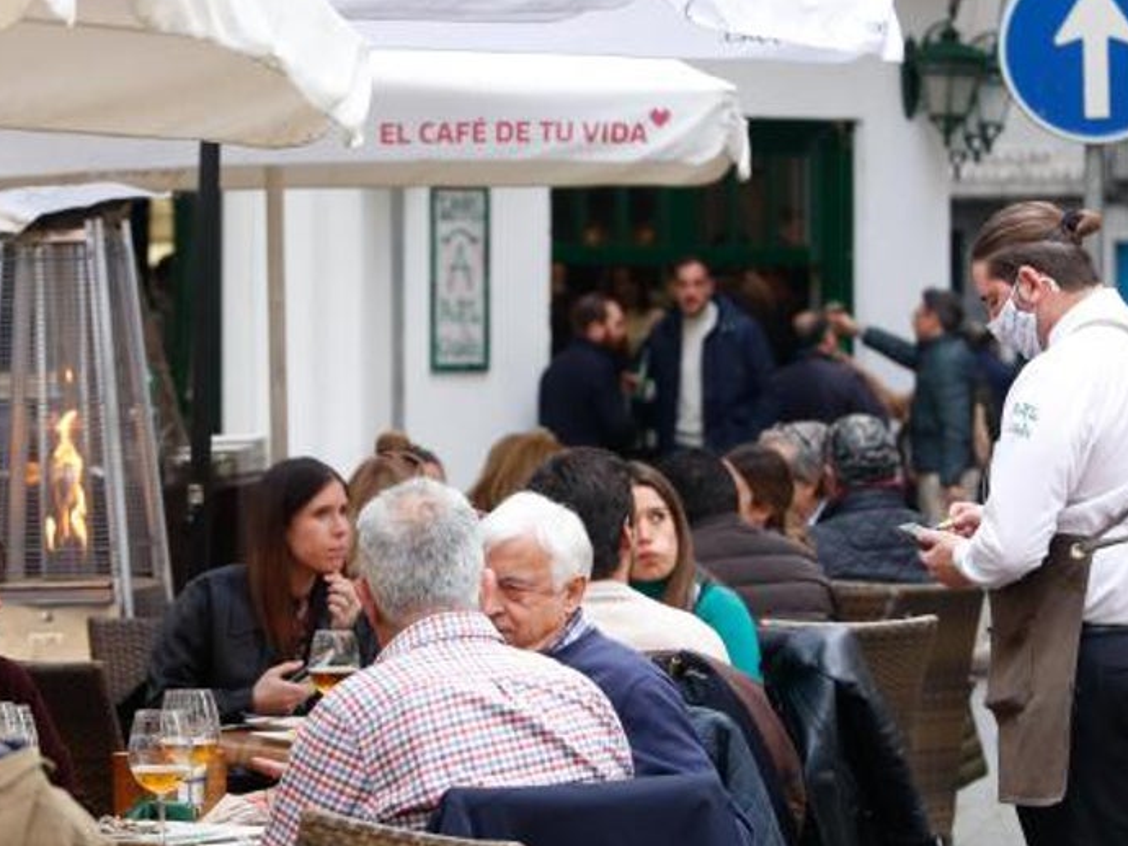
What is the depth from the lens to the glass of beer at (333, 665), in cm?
897.7
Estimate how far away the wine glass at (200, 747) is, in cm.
735.2
